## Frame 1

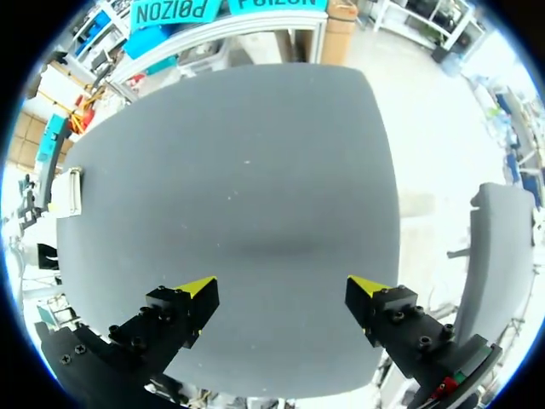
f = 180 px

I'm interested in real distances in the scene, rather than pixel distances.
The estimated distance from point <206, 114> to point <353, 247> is 33.3 centimeters.
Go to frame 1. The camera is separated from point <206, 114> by 27.5 centimeters.
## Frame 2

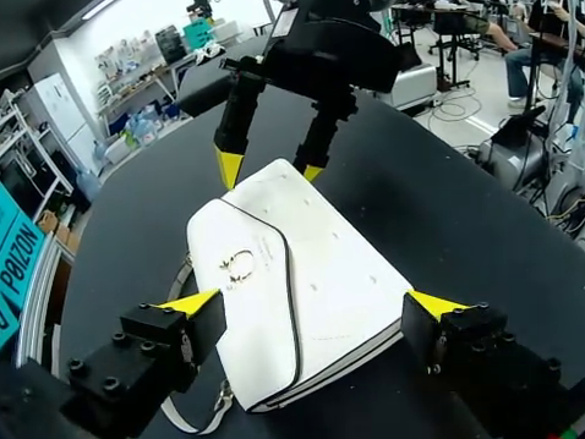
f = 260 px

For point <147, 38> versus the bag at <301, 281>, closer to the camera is the bag at <301, 281>.
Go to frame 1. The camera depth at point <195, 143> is 26.9 centimeters.
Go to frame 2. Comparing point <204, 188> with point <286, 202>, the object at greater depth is point <204, 188>.
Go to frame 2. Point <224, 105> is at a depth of 65.3 centimeters.
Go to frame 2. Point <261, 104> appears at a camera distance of 55.7 centimeters.
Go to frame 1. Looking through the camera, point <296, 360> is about 22.4 centimeters away.
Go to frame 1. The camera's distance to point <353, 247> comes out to 24.1 centimeters.
